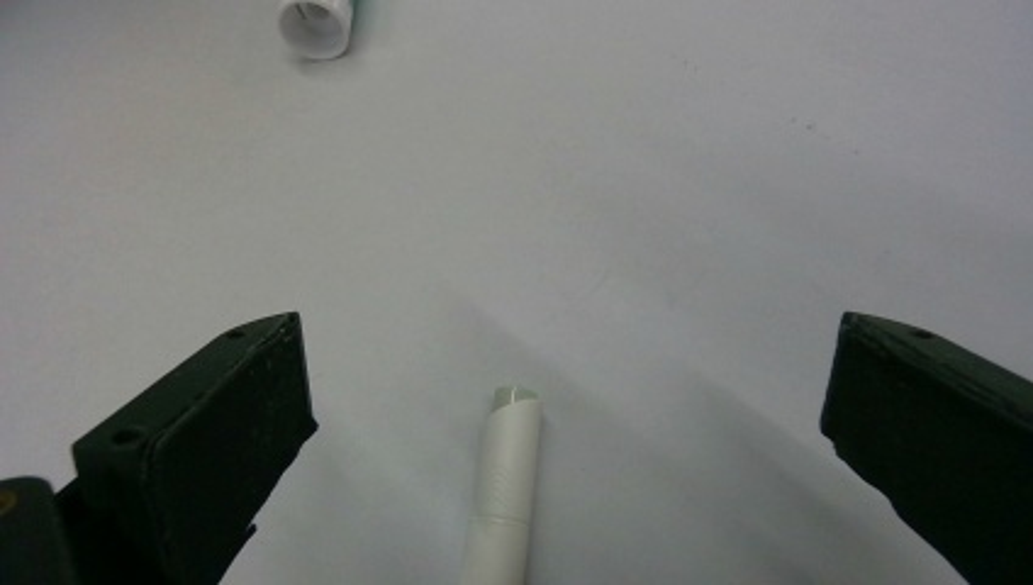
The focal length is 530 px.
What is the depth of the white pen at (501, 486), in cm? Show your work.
Actual size ≈ 1.3 cm
Edge pixels: (478, 483), (535, 492)
Size in the image = √((535 − 478)² + (492 − 483)²) = 58 px
Distance = focal length × actual size / size in the image = 530 × 1.3 / 58 = 11.9 cm
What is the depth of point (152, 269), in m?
0.164
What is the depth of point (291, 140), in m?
0.185
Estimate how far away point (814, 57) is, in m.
0.173
